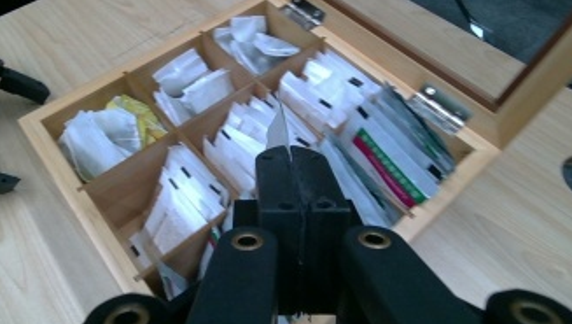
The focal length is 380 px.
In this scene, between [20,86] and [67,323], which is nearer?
[67,323]

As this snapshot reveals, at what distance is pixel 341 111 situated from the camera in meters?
0.27

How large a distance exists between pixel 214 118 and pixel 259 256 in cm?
20.9

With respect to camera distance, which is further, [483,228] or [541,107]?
[483,228]

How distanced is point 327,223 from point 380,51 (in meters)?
0.23

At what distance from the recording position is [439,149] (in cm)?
23.1

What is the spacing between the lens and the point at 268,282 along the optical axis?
61mm

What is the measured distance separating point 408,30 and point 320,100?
0.21 metres

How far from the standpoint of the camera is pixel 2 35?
0.40 meters

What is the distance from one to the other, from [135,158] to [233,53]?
0.12 metres

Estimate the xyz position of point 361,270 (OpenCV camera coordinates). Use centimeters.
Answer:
(1.3, 1.8, 6.7)

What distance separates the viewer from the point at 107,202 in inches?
9.66

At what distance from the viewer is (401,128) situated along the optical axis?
23.9cm

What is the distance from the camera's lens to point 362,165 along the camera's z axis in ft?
0.82

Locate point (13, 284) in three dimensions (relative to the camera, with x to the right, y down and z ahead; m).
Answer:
(-0.197, 0.089, 0.261)

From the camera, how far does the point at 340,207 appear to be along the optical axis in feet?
0.27

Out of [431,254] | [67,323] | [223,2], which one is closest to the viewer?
[67,323]
